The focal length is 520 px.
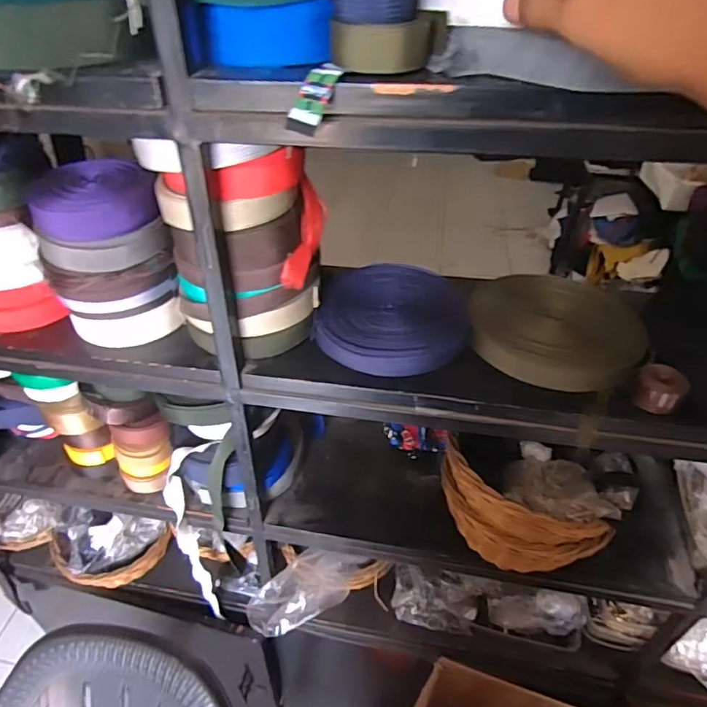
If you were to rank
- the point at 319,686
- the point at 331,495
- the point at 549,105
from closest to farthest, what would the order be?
the point at 549,105 → the point at 331,495 → the point at 319,686

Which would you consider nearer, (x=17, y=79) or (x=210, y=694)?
(x=17, y=79)

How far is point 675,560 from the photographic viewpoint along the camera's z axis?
2.201ft

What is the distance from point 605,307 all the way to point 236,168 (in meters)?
0.388

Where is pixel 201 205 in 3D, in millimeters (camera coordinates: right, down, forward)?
(-122, -117, 410)

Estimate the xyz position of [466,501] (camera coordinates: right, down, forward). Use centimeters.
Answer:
(13.3, 17.7, 61.5)

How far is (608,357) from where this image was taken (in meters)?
0.516

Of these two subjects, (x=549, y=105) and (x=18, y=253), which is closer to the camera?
(x=549, y=105)

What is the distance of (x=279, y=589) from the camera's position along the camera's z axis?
686 mm

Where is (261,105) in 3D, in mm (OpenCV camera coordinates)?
(-67, -176, 376)

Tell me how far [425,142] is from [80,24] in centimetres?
27.6

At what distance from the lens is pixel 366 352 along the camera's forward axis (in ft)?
1.739

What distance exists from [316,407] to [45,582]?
83.3 cm

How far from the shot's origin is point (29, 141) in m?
0.540

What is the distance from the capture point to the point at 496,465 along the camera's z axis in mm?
631

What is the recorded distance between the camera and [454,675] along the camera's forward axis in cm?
70.1

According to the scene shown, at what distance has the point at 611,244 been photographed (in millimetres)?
2501

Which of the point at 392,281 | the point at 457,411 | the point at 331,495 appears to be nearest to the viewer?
the point at 457,411

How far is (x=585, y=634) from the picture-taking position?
798 millimetres

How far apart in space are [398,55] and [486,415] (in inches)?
12.30

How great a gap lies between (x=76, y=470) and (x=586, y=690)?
2.808ft

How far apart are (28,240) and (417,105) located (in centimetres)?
41.9

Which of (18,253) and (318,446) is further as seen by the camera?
(318,446)
